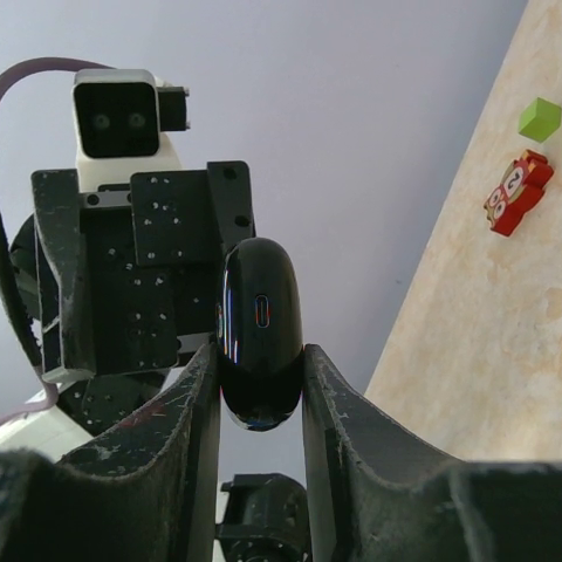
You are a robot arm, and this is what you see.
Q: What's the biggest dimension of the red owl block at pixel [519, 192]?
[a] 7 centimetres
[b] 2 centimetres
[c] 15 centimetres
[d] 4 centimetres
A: [a] 7 centimetres
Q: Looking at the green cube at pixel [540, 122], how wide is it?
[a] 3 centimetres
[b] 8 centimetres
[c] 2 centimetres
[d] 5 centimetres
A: [a] 3 centimetres
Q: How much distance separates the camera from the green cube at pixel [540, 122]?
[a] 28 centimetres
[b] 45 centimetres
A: [b] 45 centimetres
